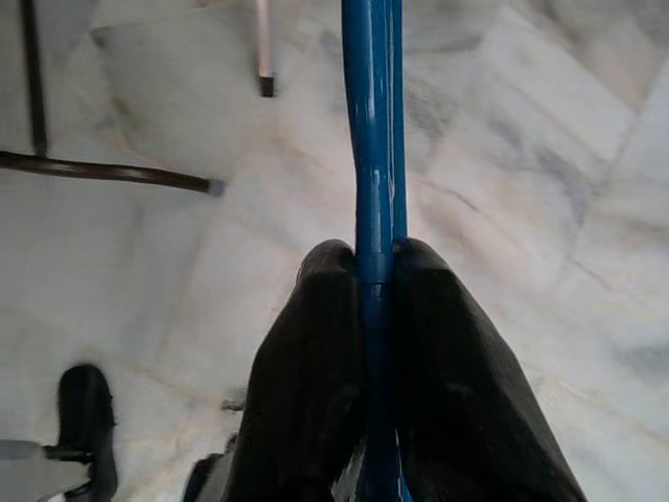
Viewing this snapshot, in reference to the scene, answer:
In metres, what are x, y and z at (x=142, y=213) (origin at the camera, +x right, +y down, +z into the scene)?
(-0.301, -0.053, 0.651)

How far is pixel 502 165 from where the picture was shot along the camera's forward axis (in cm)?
72.2

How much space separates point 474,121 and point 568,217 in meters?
0.229

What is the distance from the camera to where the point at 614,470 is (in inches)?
26.54

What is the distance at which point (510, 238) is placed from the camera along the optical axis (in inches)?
27.79

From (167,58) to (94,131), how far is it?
174mm

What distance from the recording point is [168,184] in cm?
58.9

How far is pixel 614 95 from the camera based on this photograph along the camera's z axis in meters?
0.784

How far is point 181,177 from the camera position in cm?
60.2

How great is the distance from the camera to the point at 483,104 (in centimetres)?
74.0

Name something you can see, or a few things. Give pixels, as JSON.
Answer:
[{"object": "blue hanger", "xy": [373, 157]}]

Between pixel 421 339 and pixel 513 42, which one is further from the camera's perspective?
pixel 513 42

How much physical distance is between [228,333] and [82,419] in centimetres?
22.4

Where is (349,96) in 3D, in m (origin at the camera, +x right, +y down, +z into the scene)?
(0.003, -0.032, 0.091)

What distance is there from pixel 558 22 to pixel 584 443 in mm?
752

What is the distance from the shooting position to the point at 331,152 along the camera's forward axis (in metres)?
0.689

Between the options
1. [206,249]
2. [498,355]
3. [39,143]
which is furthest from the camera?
[206,249]

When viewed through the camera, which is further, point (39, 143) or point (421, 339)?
point (39, 143)
